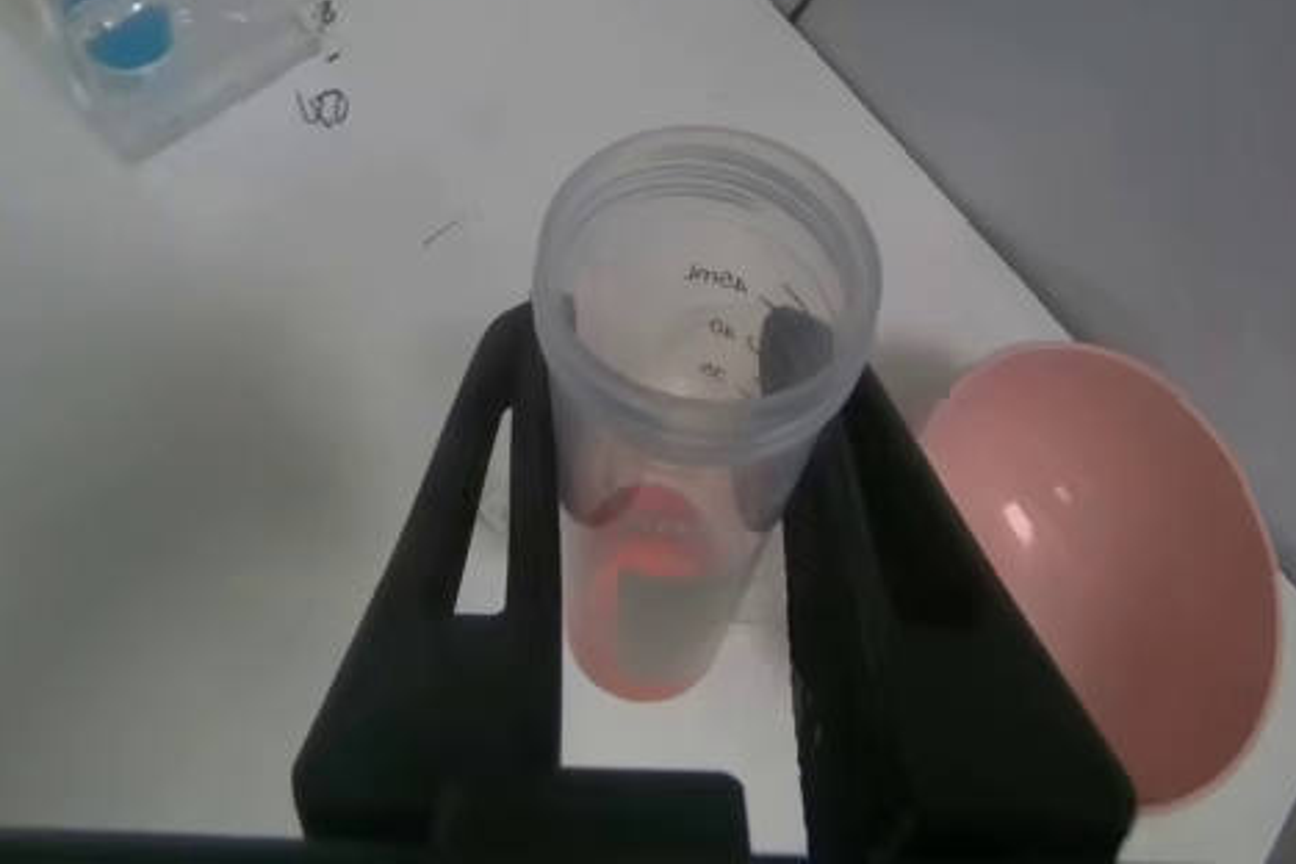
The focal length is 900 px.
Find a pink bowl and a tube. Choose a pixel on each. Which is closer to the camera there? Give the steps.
Pink bowl: pixel (1122, 560), depth ≈ 33.9 cm
Tube: pixel (685, 447), depth ≈ 9.3 cm
Comparison: 9.3 < 33.9
Closer to the camera: tube
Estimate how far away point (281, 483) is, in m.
0.292
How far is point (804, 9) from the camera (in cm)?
39.3
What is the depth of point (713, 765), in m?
0.306
